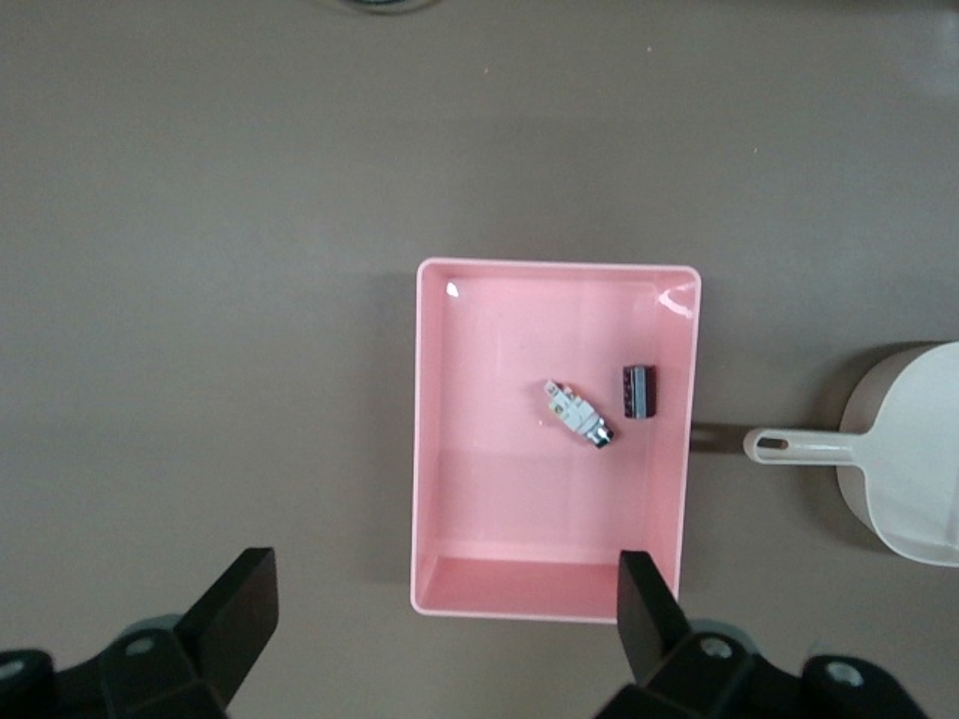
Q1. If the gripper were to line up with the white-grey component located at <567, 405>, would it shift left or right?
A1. right

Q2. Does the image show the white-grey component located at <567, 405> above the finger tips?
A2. yes

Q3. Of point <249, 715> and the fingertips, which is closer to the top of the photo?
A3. the fingertips

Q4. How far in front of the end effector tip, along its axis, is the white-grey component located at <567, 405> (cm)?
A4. 41.1 cm

